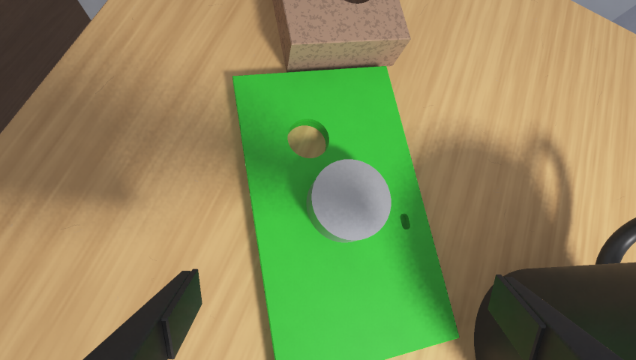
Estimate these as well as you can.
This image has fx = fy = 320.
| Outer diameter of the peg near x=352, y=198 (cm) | 4.1 |
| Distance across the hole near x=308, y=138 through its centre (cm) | 2.4 |
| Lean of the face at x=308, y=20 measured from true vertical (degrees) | 90 |
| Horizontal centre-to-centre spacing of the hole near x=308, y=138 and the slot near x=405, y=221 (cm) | 7.1 |
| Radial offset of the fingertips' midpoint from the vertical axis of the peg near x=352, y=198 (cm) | 4.2 |
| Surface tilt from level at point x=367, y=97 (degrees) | 0 |
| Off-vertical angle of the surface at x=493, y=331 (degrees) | 3 |
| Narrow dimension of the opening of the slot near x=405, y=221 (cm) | 0.5 |
